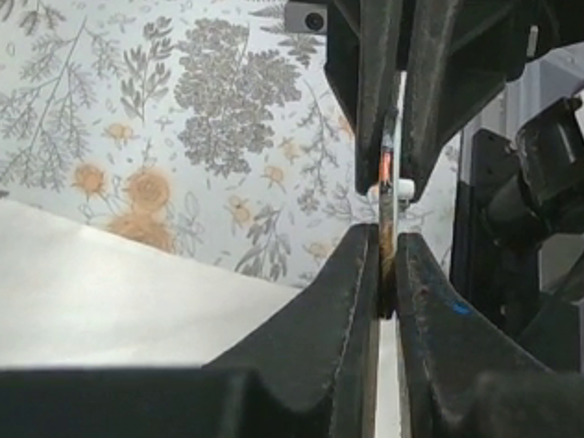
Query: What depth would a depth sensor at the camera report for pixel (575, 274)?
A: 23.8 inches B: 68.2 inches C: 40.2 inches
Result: A
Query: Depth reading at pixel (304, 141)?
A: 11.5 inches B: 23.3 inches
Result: B
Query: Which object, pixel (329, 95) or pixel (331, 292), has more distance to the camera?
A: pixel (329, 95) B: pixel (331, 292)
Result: A
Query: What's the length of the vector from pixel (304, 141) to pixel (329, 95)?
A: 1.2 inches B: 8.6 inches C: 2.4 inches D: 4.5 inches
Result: C
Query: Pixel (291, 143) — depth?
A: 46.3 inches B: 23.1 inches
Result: B
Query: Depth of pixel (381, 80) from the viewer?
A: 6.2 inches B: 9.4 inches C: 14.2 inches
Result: A
